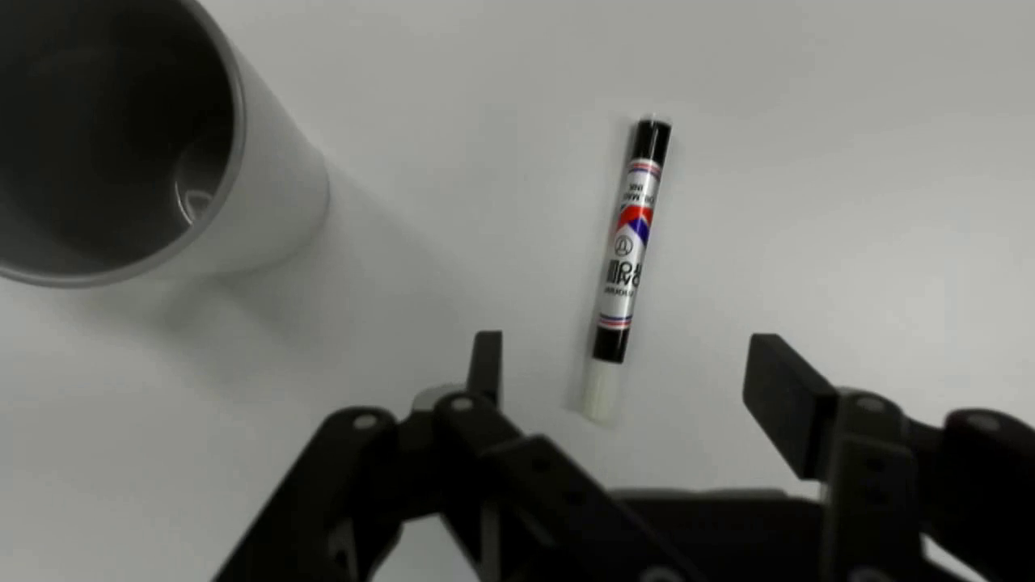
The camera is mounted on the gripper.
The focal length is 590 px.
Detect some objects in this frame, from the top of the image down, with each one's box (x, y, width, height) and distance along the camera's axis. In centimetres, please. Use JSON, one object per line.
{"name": "gray cup", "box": [0, 0, 328, 287], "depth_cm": 22.4}
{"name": "marker pen", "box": [583, 117, 88, 305], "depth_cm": 28.1}

